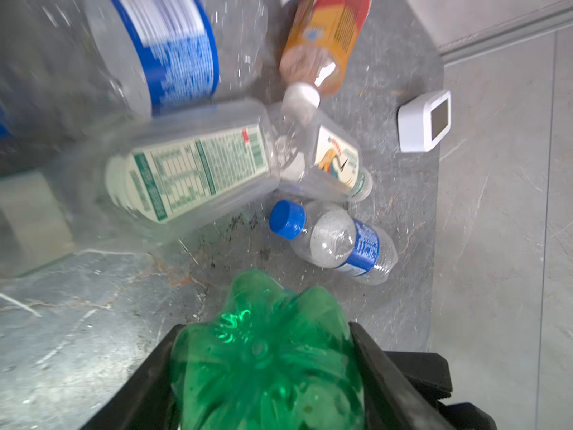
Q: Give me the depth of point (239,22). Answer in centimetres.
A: About 12.8 centimetres
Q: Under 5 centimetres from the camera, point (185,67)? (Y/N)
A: N
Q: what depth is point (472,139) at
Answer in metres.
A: About 0.616 metres
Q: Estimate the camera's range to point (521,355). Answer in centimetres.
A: About 57.0 centimetres
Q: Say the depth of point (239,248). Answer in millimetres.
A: About 207 millimetres
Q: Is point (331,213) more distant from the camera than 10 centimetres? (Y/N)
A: Y
